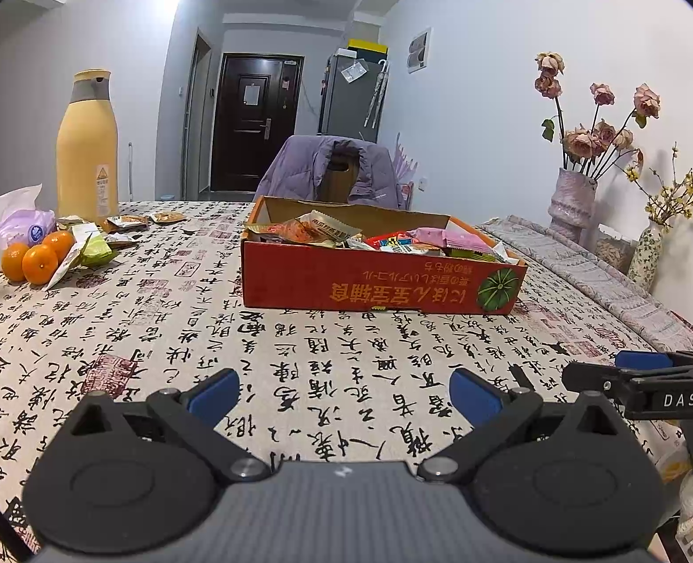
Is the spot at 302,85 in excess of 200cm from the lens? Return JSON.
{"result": true}
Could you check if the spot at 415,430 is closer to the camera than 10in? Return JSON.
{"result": true}
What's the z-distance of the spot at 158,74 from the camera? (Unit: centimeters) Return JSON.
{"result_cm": 196.0}
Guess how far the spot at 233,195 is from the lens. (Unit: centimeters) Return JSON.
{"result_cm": 422.8}
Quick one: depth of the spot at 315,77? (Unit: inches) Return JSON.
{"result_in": 161.9}
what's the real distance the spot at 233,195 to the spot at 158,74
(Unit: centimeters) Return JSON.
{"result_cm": 232.7}
